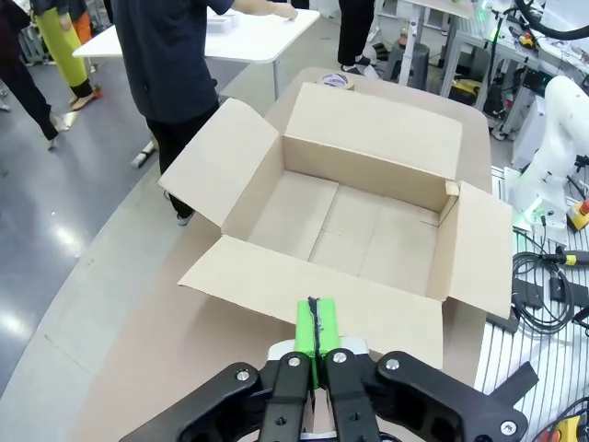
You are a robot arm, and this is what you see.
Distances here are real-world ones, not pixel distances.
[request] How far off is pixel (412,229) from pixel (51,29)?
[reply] Close to 291.7 cm.
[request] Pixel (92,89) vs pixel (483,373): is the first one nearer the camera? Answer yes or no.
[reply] No
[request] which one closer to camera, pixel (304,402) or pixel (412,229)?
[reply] Pixel (304,402) is nearer.
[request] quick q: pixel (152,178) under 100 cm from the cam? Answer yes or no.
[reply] No
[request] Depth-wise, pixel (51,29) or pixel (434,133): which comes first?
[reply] Pixel (434,133), by the look of it.
